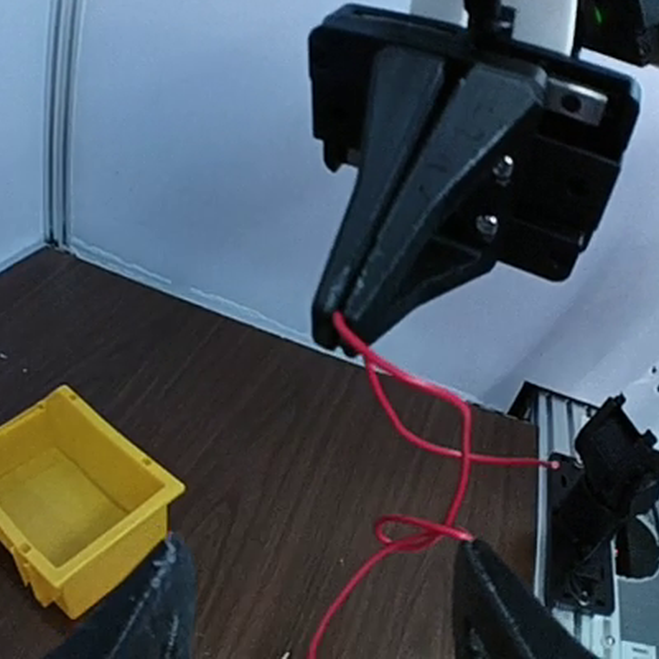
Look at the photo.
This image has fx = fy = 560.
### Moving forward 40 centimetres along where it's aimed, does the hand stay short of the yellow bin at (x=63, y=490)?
no

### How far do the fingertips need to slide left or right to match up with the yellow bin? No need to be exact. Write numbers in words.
left by twenty-two centimetres

